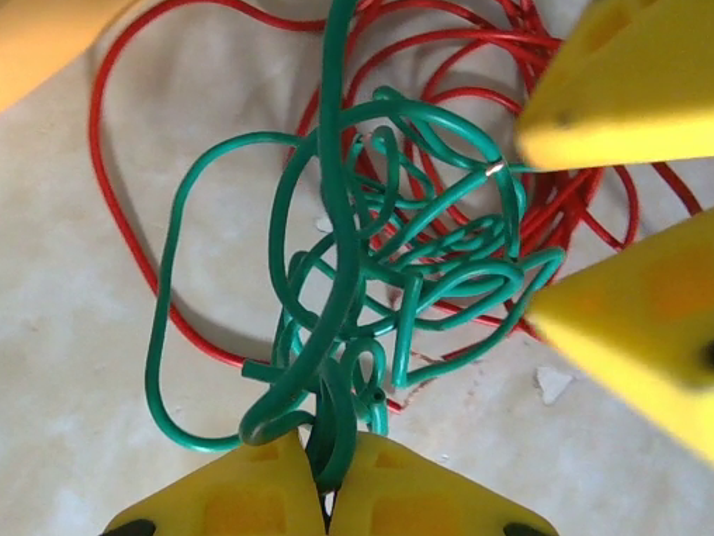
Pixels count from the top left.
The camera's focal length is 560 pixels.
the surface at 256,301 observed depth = 17cm
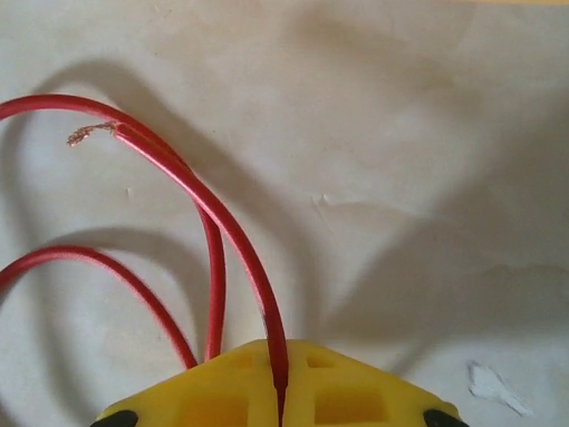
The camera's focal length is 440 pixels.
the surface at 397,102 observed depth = 9cm
